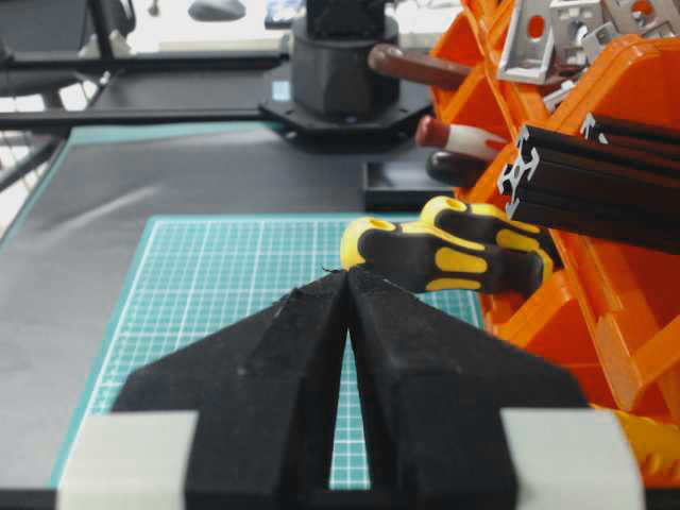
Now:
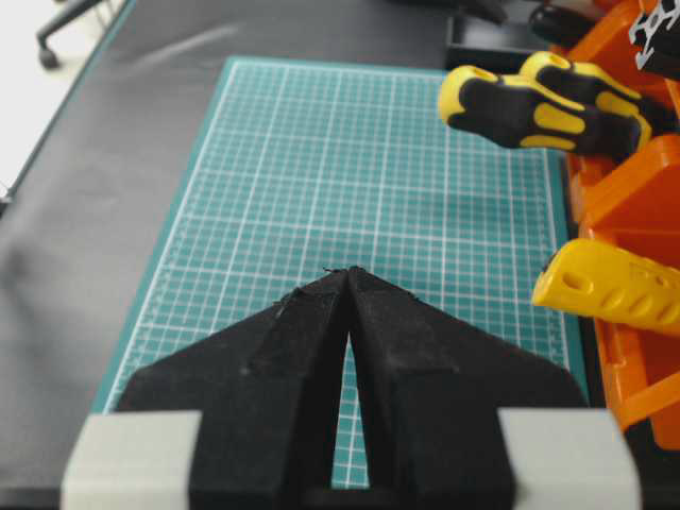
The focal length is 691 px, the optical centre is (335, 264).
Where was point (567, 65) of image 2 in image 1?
[464, 207]
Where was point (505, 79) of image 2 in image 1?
[403, 226]
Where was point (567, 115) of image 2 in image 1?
[468, 256]
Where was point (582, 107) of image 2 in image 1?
[482, 247]
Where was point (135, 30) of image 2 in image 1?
[55, 198]
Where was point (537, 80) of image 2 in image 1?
[435, 224]
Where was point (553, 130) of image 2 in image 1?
[456, 272]
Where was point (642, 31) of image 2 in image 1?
[508, 181]
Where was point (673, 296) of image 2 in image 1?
hidden
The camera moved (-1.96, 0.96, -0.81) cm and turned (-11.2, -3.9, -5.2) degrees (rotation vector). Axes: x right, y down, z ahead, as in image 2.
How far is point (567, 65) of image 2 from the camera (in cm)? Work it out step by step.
Match in image 1: (464, 207)
Lens distortion: small
Corrected for the turn = (464, 207) rotated by (11.2, 3.9, 5.2) degrees = (530, 80)
Disparity in x = 530 - 567 = -37 px
Pixels from centre = 530 - 335 = 195 px
Depth = (focal length * move right - pixels from centre * move ahead) / disparity = (691 * (-1.96) - 195 * (-0.81)) / (-37) = (-1354.36 - (-157.95)) / (-37) = -1196.41 / (-37) = 32.3 cm
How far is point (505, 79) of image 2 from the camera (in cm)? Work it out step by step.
Match in image 1: (403, 226)
Lens distortion: small
Corrected for the turn = (403, 226) rotated by (11.2, 3.9, 5.2) degrees = (463, 95)
Disparity in x = 463 - 505 = -42 px
Pixels from centre = 463 - 335 = 128 px
Depth = (focal length * move right - pixels from centre * move ahead) / disparity = (691 * (-1.96) - 128 * (-0.81)) / (-42) = (-1354.36 - (-103.68)) / (-42) = -1250.68 / (-42) = 29.8 cm
